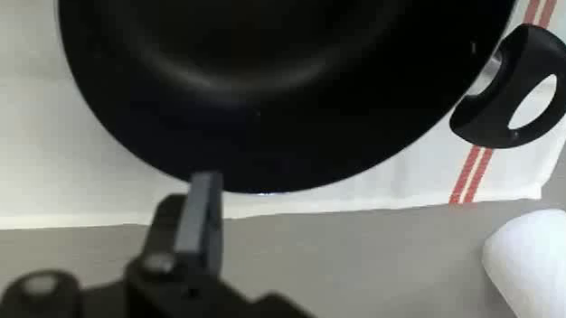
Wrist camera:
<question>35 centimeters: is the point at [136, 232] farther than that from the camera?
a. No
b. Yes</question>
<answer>b</answer>
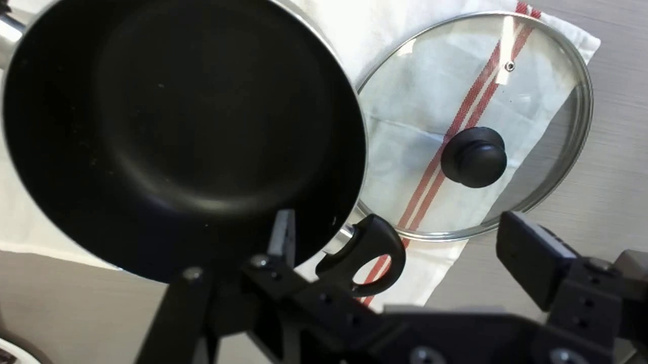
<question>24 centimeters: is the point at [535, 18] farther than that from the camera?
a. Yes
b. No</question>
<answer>a</answer>
